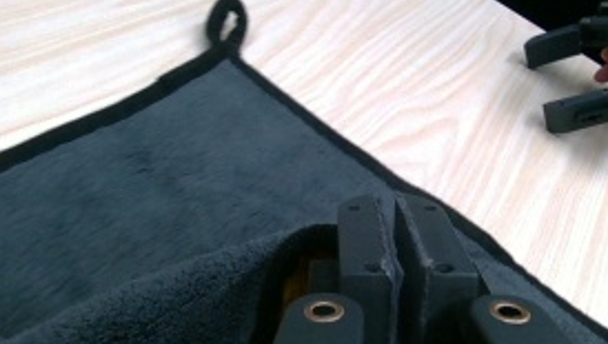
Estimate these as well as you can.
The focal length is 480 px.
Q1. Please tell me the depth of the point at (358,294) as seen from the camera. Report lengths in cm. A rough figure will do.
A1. About 8 centimetres.

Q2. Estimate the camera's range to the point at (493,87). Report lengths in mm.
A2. Looks like 342 millimetres.

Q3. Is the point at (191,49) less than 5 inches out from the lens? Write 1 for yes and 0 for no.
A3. 0

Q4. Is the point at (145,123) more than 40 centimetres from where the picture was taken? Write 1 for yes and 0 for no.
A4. 0

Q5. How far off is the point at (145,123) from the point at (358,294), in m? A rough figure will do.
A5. Around 0.17 metres, point to point.

